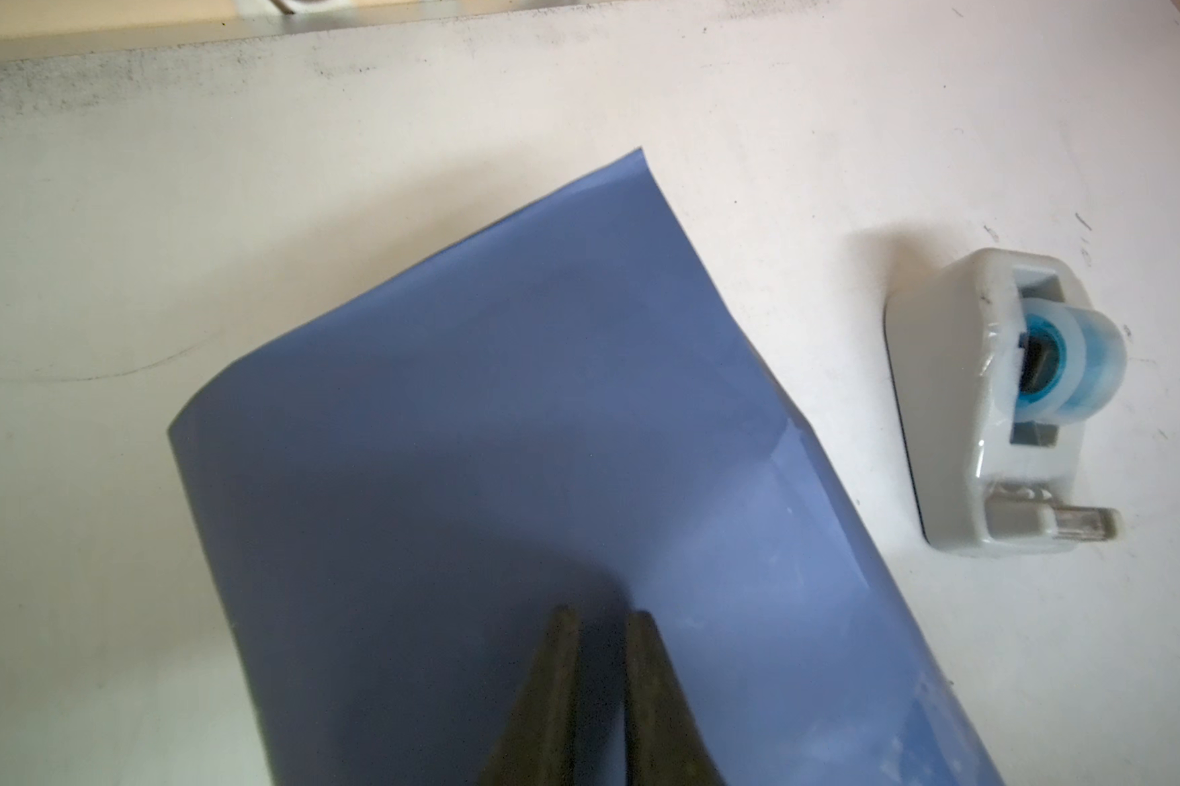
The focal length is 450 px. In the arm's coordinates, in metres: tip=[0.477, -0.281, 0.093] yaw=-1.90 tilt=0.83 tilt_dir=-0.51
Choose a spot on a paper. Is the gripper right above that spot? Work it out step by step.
Paper: pixel (524, 437)
Spot straight below the gripper: (605, 635)
Offset right in the image: about -0.019 m
Offset up in the image: about 0.040 m
Image right, in the arm's axes = (cos(yaw), sin(yaw)) = (cos(-1.90), sin(-1.90)) = (-0.323, -0.946)
Image up, in the arm's axes = (-sin(yaw), cos(yaw)) = (0.946, -0.323)
Move = offset right * image right + offset up * image up = -0.019 * (-0.323, -0.946) + 0.040 * (0.946, -0.323) = (0.044, 0.005) m
Target = tip + move = (0.477, -0.281) + (0.044, 0.005) = (0.521, -0.276) m
Distance to move = sqrt(0.044^2 + 0.005^2) = 0.044 m
Lined up (within 0.02 m)? 0.044 >= 0.02, so no
